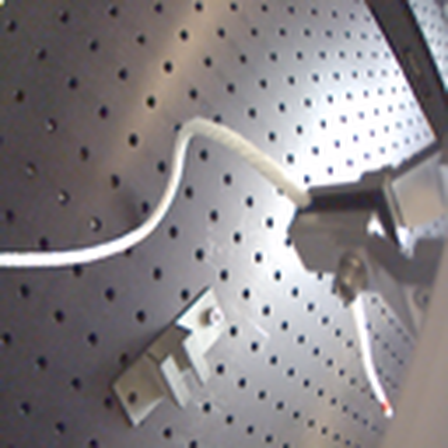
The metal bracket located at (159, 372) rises 1 in from the table.
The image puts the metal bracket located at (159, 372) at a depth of 9 in.
